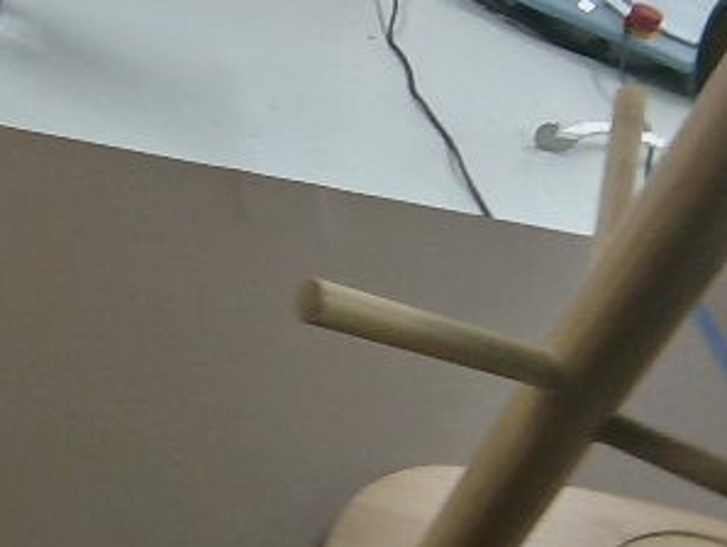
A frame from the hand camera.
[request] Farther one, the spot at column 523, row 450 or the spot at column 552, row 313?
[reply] the spot at column 552, row 313
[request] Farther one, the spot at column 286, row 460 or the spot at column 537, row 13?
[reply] the spot at column 537, row 13
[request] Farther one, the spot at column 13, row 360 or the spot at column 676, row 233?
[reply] the spot at column 13, row 360
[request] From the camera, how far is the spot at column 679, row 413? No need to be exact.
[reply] 511 millimetres
